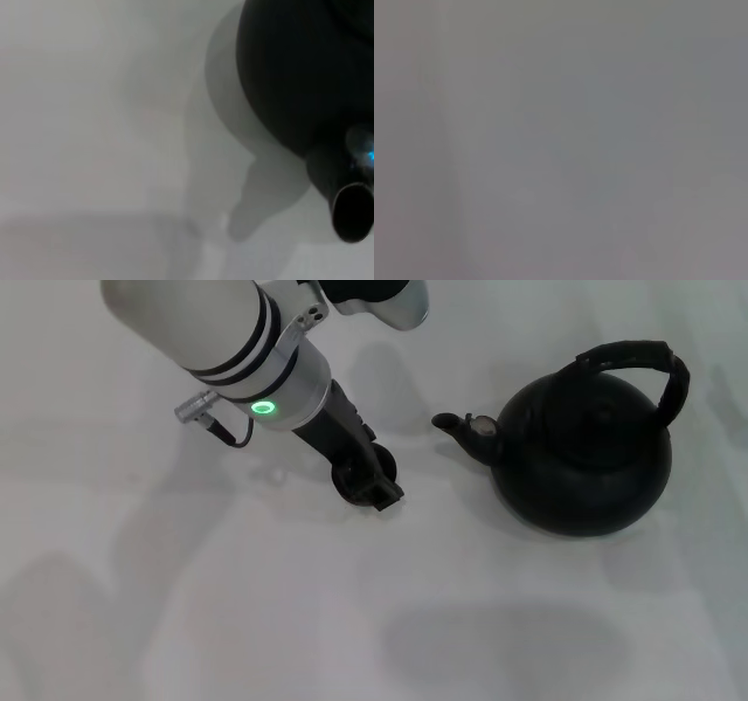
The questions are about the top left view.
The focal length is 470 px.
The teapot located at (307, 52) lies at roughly 0.190 meters from the camera.
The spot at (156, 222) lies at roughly 0.229 meters from the camera.
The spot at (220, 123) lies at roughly 0.252 meters from the camera.
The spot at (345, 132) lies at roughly 0.179 meters from the camera.
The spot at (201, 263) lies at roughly 0.221 meters from the camera.
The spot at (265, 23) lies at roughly 0.204 meters from the camera.
